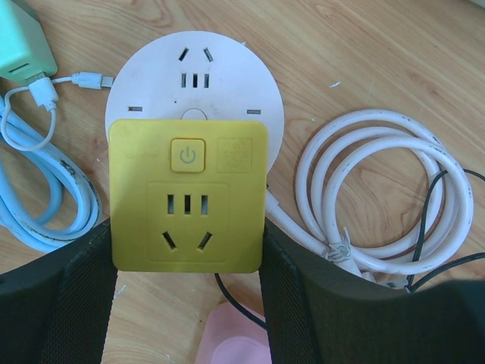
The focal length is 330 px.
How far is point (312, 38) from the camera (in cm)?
20.7
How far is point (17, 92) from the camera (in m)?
0.210
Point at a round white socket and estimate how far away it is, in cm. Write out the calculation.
Pixel: (195, 77)
Edges: (118, 74), (283, 110)
Span in the image = √((283 − 118)² + (110 − 74)²) = 169 px
Physical span ≈ 9.3 cm
Depth = focal length × physical span ÷ span in the image = 330 × 9.3 ÷ 169 = 18.2 cm
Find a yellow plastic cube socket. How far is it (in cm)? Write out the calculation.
Pixel: (188, 215)
Edges: (110, 195), (264, 197)
Span in the image = √((264 − 110)² + (197 − 195)²) = 154 px
Physical span ≈ 5.9 cm
Depth = focal length × physical span ÷ span in the image = 330 × 5.9 ÷ 154 = 12.6 cm
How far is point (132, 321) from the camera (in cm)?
21.7
